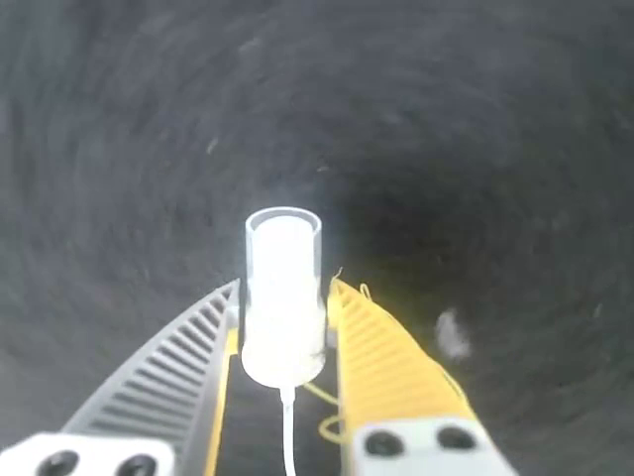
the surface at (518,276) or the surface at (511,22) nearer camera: The surface at (511,22).
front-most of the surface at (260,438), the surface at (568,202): The surface at (568,202).
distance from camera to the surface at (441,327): 13 cm.
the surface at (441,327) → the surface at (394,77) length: 7 cm.
